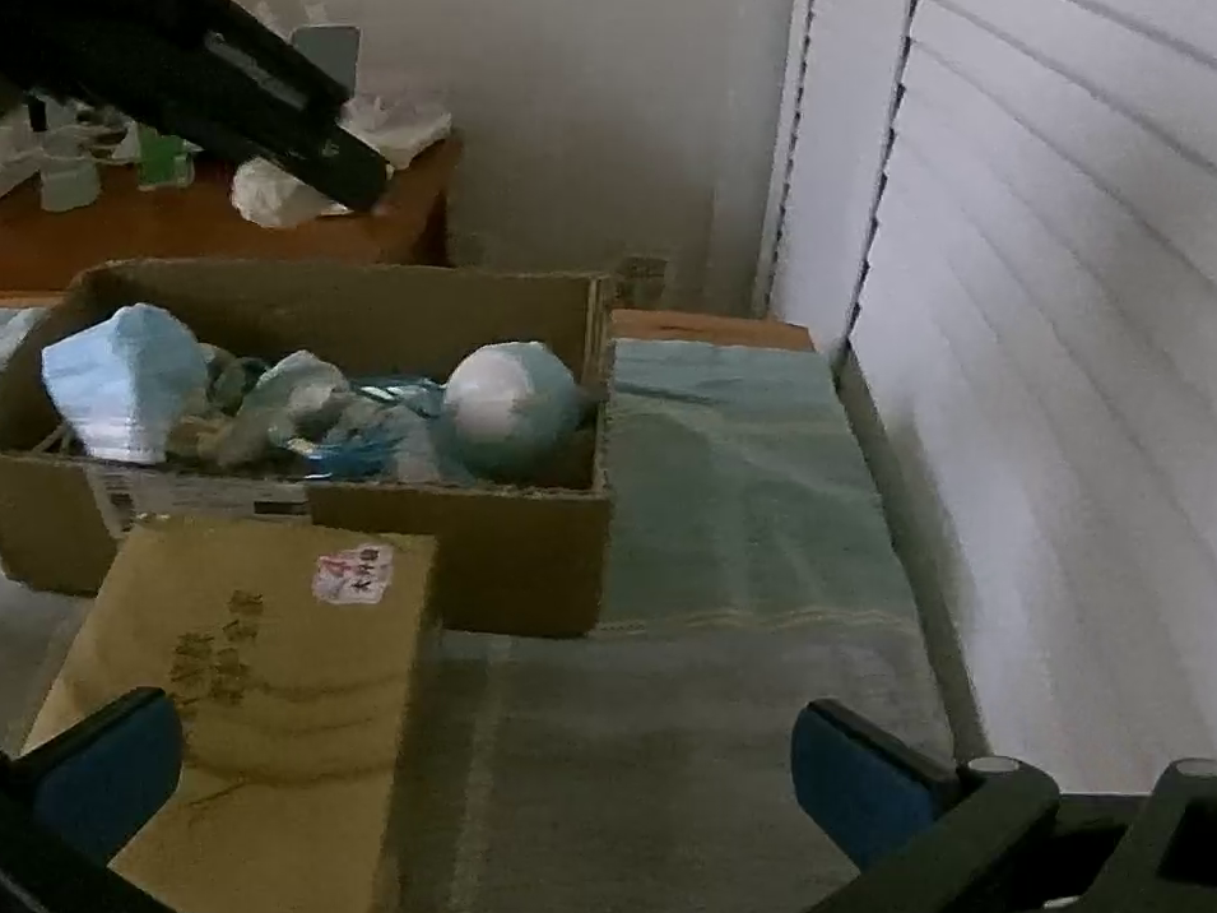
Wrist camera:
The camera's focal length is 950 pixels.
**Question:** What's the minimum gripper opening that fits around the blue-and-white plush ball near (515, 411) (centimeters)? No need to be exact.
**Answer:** around 5cm

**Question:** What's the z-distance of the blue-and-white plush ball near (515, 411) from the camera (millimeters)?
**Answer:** around 313mm

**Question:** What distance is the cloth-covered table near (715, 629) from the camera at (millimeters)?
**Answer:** around 314mm

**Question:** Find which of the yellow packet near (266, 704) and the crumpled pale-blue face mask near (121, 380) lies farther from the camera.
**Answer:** the crumpled pale-blue face mask

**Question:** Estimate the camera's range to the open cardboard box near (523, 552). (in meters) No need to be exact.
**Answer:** around 0.29m

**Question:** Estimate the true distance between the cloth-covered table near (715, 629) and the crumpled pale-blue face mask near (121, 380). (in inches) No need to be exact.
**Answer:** around 8in

